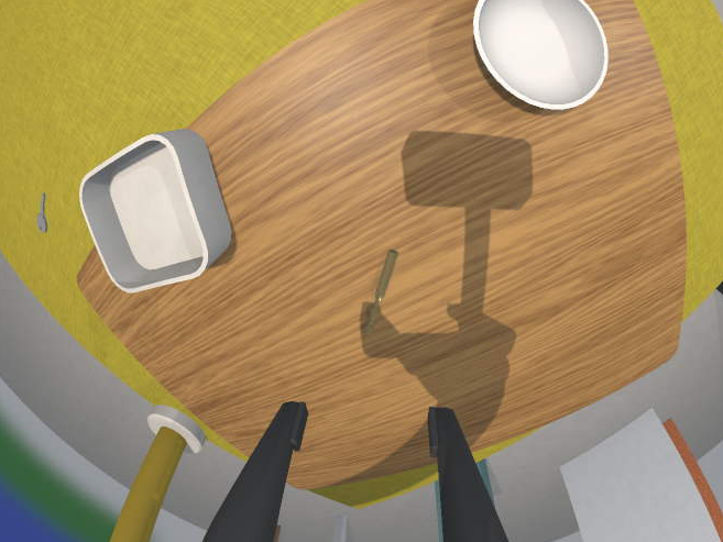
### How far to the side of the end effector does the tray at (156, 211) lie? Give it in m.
Left 0.179 m

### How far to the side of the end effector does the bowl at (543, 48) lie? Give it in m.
Right 0.104 m

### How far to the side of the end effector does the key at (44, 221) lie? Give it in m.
Left 0.374 m

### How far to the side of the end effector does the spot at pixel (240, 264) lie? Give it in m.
Left 0.110 m

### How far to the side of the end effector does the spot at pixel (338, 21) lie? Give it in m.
Left 0.024 m

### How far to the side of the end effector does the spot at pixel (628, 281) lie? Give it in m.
Right 0.224 m

